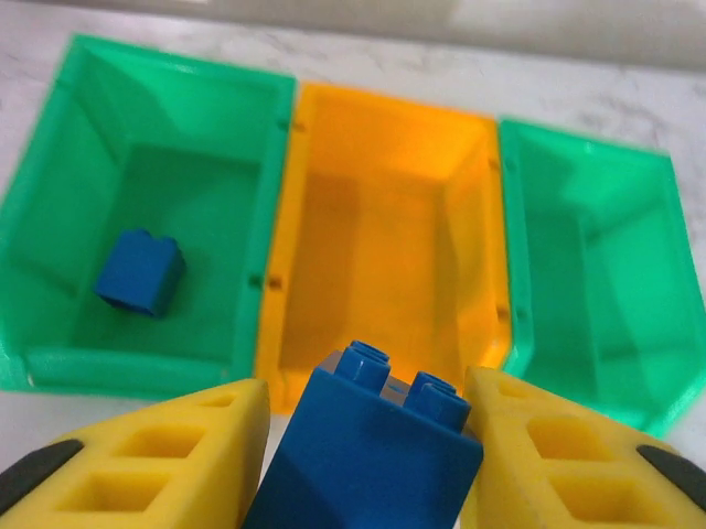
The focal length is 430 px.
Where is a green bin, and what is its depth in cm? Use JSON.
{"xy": [166, 143], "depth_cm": 29.3}
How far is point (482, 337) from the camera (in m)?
0.223
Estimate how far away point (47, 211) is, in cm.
21.0
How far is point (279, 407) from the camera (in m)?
0.222
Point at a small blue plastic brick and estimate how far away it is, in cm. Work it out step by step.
Pixel: (376, 452)
Opposite edges: (286, 428), (460, 507)
Size in the image = √((460 − 286)² + (507 − 428)²) = 191 px
Physical size ≈ 3.3 cm
Distance from the camera = focal length × physical size ÷ size in the image = 430 × 3.3 ÷ 191 = 7.4 cm
